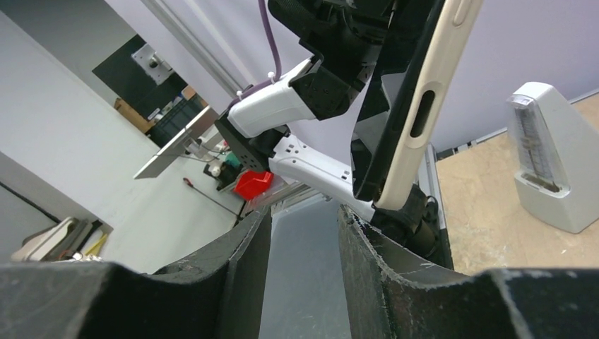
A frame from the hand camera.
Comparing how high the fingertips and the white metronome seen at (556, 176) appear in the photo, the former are lower.
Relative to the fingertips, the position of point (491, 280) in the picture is lower.
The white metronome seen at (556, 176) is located 15.8 in from the end effector's fingertips.
